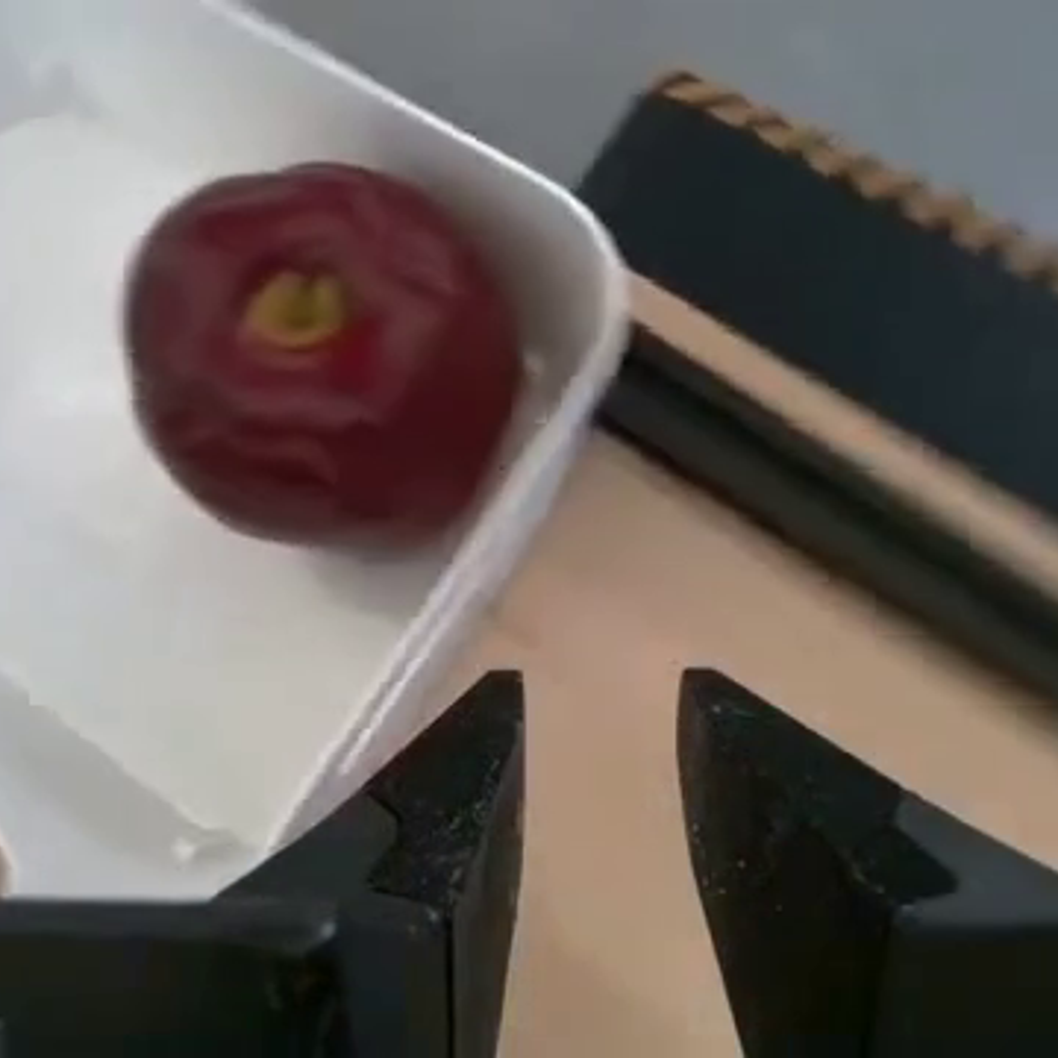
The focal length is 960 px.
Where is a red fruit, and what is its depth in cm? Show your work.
Position in the image: (327, 354)
Edges: (130, 354), (518, 354)
Apparent size = 518 − 130 = 388 px
Actual size ≈ 6.4 cm
Distance from the camera = focal length × actual size ÷ apparent size = 960 × 6.4 ÷ 388 = 15.8 cm
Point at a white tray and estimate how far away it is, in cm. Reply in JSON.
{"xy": [4, 559], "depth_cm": 22.9}
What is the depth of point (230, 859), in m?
0.210
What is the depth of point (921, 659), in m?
0.213
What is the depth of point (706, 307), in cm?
23.5
